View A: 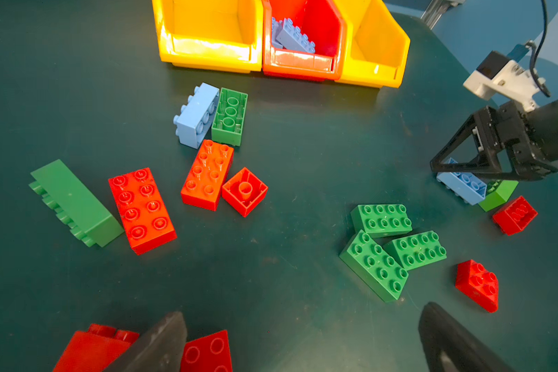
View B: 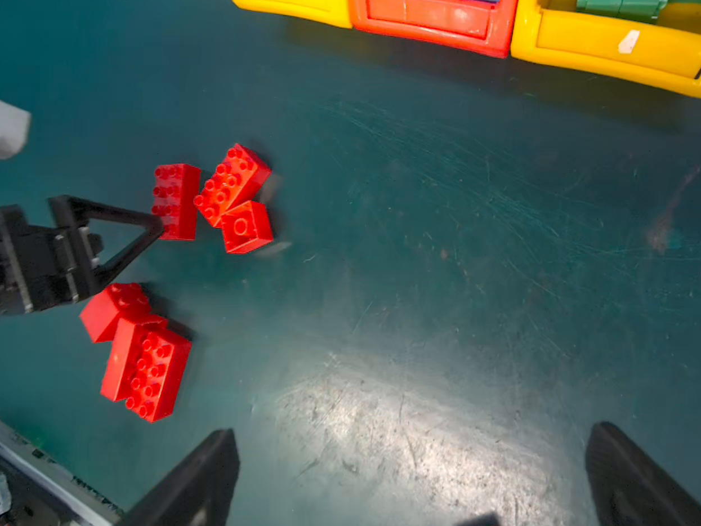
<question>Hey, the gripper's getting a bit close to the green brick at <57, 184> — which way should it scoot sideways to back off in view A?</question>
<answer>Right</answer>
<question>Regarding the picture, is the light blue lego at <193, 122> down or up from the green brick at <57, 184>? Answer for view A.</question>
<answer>Up</answer>
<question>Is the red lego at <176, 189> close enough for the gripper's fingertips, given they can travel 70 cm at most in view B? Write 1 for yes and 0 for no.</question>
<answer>1</answer>
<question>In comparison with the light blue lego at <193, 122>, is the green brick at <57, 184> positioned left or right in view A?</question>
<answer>Left</answer>
